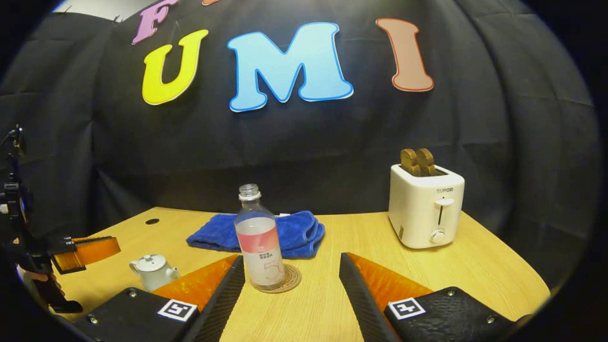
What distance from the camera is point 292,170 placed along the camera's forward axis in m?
0.60

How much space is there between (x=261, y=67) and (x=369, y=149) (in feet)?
1.36

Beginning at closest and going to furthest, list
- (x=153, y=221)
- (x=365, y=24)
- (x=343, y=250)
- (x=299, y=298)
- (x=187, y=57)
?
(x=299, y=298) < (x=343, y=250) < (x=365, y=24) < (x=187, y=57) < (x=153, y=221)

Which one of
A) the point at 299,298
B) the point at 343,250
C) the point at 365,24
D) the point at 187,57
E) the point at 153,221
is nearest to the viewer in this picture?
the point at 299,298

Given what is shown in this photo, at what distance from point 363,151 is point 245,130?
349 millimetres

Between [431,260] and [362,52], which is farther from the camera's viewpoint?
[362,52]

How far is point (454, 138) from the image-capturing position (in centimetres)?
51.9

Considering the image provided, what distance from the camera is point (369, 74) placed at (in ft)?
1.67

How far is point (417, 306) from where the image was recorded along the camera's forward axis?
6.1 cm

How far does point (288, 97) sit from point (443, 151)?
1.658 ft

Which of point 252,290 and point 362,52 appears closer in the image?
point 252,290

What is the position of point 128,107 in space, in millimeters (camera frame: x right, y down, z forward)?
(-730, -301, 590)

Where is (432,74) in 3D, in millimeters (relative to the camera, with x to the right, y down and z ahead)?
(403, -334, 485)

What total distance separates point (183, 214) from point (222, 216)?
248mm

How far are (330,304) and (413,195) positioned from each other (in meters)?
0.26

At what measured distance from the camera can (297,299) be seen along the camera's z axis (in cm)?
26.5

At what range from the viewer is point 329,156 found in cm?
57.8

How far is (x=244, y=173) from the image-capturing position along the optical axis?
0.62m

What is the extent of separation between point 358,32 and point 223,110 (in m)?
0.50

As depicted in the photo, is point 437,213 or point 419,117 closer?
point 437,213

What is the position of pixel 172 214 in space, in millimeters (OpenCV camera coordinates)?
(-516, 199, 679)

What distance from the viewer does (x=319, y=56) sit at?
1.657 feet

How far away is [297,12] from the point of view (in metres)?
0.48
